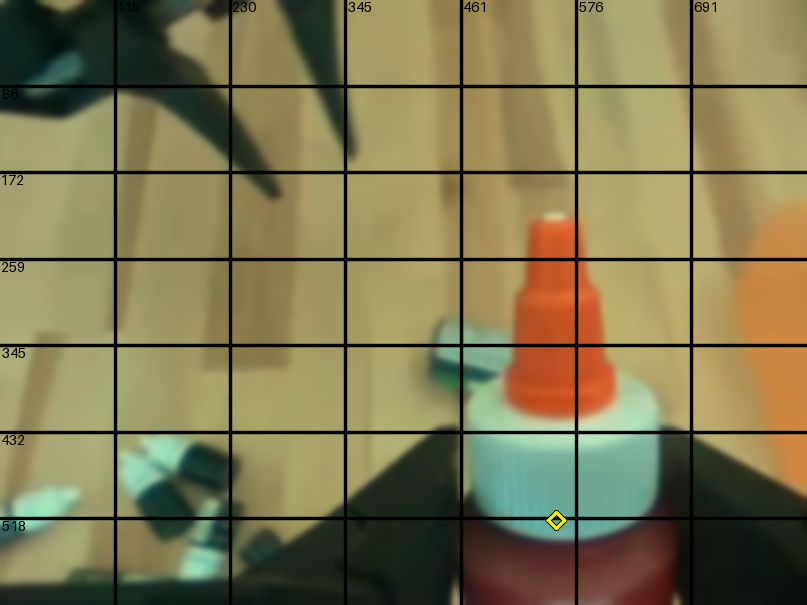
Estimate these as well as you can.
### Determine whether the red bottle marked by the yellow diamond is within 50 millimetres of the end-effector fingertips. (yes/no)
yes

